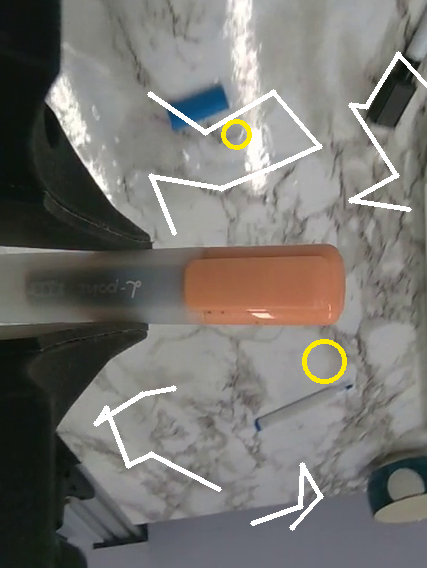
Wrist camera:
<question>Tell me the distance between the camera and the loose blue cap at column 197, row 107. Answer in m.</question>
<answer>approximately 0.231 metres</answer>
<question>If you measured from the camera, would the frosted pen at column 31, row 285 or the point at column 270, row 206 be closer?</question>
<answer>the frosted pen at column 31, row 285</answer>
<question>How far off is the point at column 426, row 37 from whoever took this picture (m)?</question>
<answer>approximately 0.221 metres</answer>
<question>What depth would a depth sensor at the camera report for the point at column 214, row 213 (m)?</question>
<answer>approximately 0.287 metres</answer>
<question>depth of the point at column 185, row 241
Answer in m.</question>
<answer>approximately 0.301 metres</answer>
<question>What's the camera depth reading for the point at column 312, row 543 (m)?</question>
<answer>approximately 0.681 metres</answer>
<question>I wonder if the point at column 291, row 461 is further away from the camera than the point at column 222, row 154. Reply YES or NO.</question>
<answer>YES</answer>
